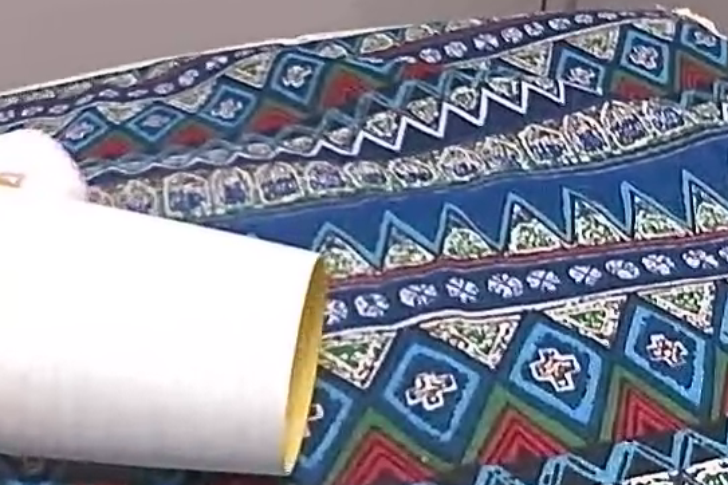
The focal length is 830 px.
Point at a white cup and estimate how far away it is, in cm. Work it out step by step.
Pixel: (59, 331)
Edges: (93, 462), (118, 211)
Apparent size = √((118 - 93)² + (462 - 211)²) = 252 px
Physical size ≈ 5.8 cm
Distance = focal length · physical size / apparent size = 830 · 5.8 / 252 = 19.1 cm
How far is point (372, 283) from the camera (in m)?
0.258
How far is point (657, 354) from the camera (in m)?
0.218
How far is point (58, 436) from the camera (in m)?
0.186
